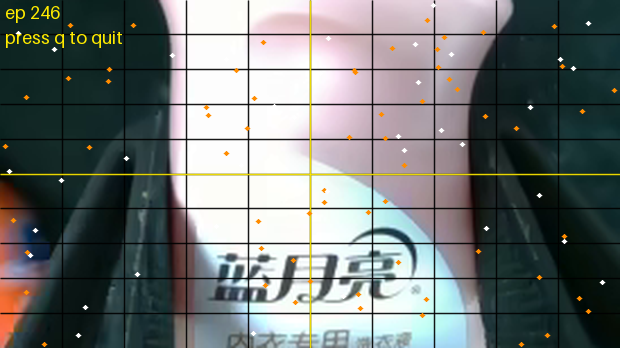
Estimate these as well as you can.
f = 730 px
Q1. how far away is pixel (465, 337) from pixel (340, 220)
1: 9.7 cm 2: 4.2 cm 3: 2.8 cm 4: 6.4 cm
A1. 3: 2.8 cm

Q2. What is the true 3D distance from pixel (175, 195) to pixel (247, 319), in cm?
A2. 2.0 cm.

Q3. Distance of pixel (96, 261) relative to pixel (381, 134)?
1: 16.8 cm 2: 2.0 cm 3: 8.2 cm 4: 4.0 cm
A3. 4: 4.0 cm

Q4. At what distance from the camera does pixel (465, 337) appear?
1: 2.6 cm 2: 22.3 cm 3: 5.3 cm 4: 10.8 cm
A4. 4: 10.8 cm

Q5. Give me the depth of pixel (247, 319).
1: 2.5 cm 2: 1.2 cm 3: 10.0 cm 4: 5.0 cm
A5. 3: 10.0 cm

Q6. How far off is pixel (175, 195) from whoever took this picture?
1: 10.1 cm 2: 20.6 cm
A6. 1: 10.1 cm

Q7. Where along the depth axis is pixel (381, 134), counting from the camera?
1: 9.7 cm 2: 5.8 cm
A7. 1: 9.7 cm

